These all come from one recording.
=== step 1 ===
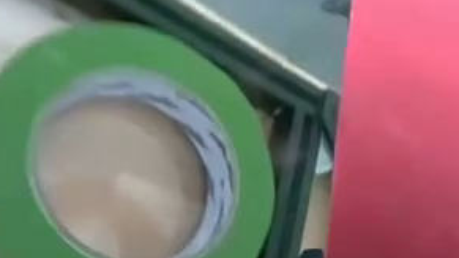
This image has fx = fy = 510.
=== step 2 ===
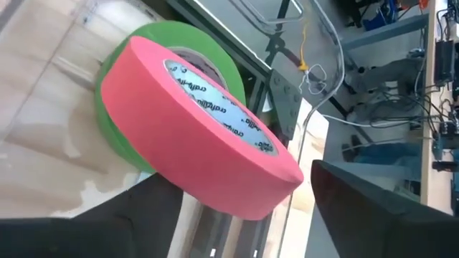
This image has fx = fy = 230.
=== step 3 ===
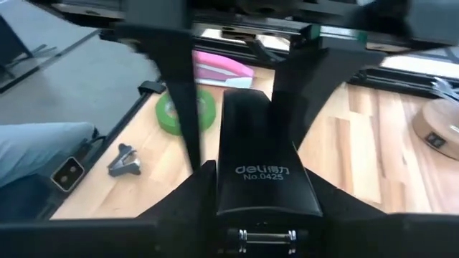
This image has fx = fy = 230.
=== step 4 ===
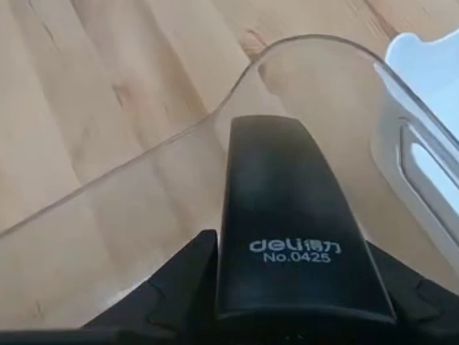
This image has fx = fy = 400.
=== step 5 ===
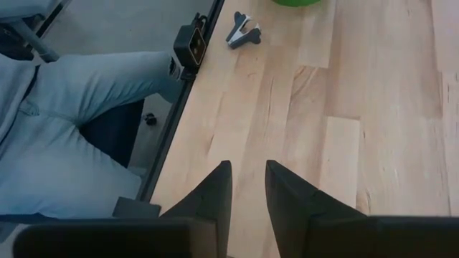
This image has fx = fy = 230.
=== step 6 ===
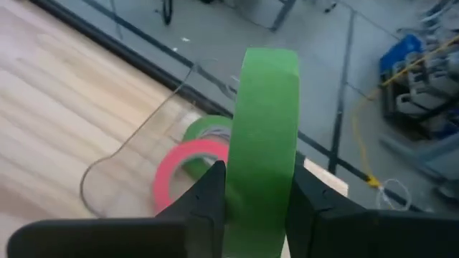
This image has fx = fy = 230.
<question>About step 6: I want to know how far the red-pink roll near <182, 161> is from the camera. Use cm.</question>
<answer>30.2</answer>
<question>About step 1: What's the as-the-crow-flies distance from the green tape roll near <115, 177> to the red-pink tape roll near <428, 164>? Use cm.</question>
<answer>18.4</answer>
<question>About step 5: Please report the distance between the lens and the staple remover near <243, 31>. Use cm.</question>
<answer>37.3</answer>
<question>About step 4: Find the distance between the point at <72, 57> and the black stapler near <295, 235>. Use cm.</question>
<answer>27.2</answer>
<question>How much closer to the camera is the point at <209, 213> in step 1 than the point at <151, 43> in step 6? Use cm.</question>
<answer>148.8</answer>
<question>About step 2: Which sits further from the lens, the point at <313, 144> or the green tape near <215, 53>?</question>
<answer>point at <313, 144></answer>
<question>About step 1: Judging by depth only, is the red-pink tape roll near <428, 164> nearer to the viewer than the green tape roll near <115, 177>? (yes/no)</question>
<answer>Yes.</answer>
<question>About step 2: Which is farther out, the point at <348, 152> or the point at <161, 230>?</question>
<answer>point at <348, 152></answer>
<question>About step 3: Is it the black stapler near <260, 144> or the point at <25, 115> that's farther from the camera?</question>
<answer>point at <25, 115></answer>
